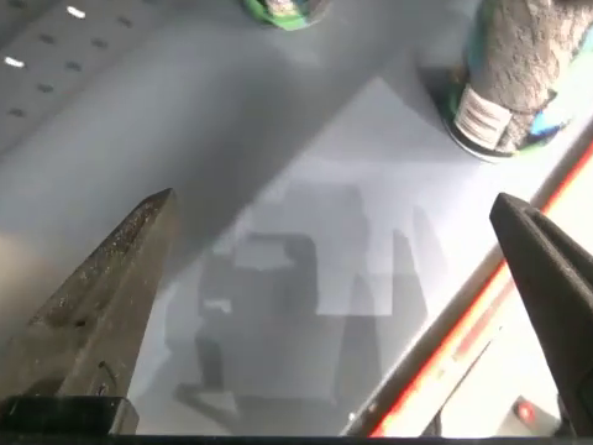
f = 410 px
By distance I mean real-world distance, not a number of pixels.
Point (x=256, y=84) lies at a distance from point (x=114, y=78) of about 107 mm.
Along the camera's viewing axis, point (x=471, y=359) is 199 mm out.
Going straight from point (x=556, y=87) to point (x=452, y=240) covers 87 mm.
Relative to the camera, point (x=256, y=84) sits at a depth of 279 mm.
